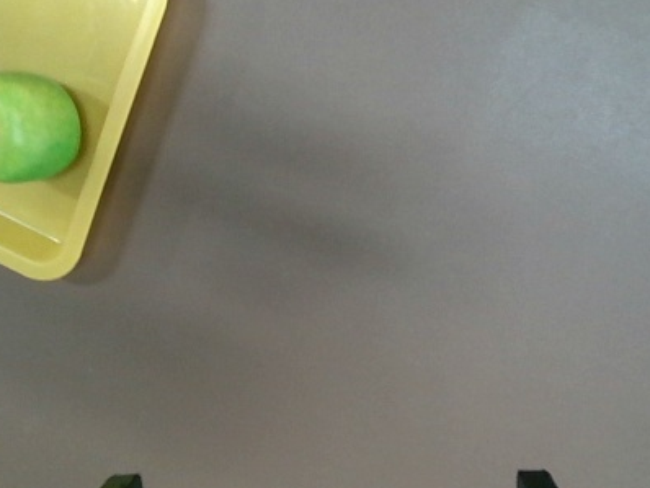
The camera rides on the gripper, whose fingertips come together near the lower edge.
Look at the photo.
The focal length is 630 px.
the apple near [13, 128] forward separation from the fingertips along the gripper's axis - 261 millimetres
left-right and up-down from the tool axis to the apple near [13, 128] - 220 millimetres to the left, then 113 millimetres up
